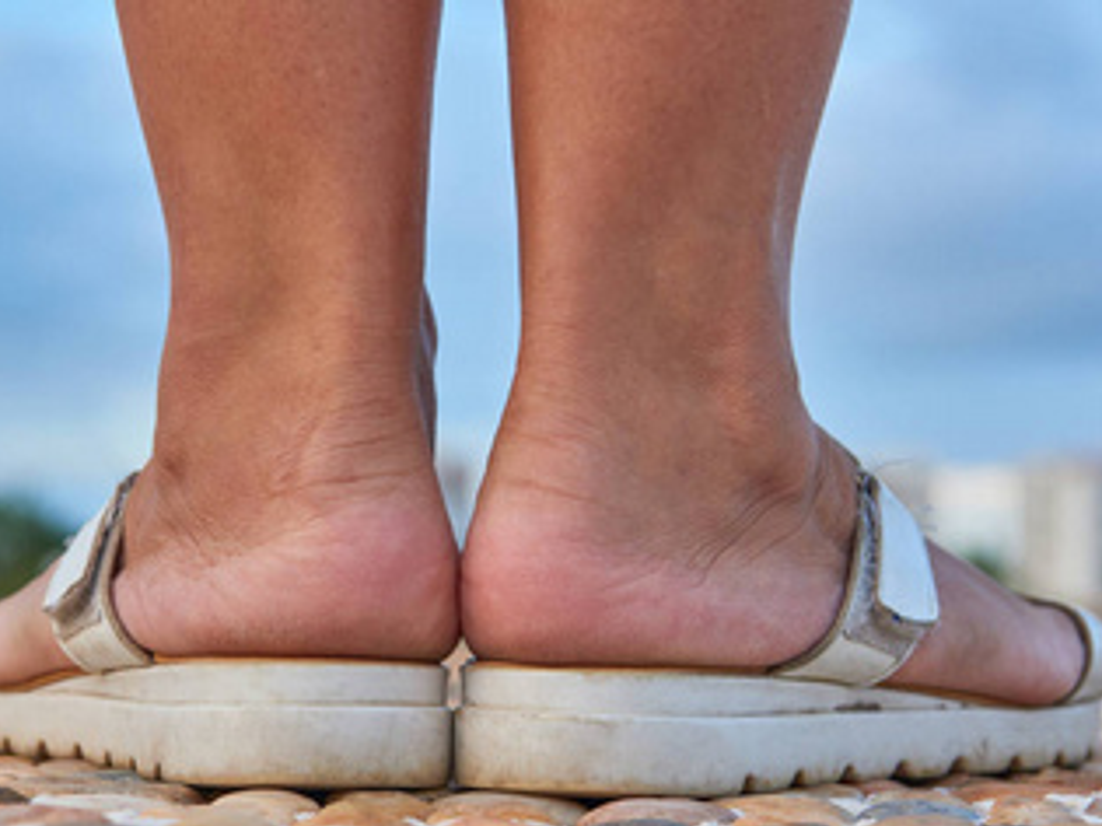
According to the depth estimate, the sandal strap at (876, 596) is 65 cm from the camera.
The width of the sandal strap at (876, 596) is 3 cm.
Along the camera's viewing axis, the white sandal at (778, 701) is 64 cm out.
